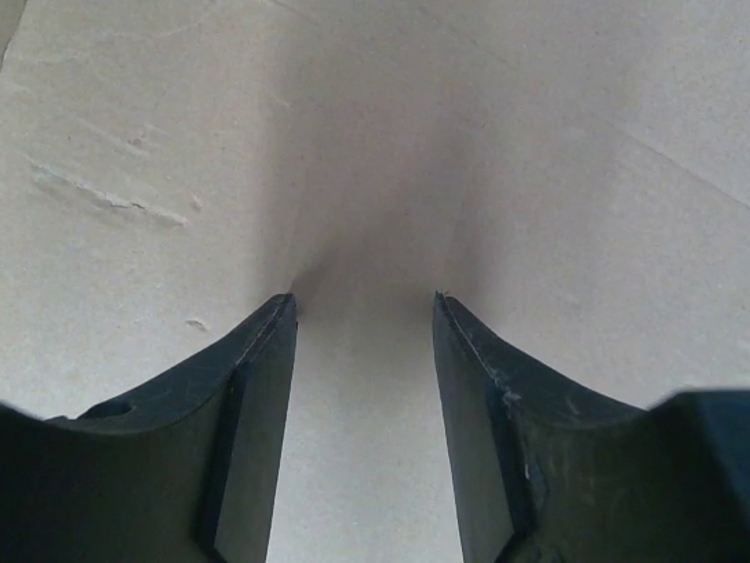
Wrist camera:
Measured left/right from the fingertips, the cardboard located at (535, 111) sits 4.9 centimeters right.
To be level with the cardboard located at (535, 111), the gripper must still advance 4.2 centimeters.
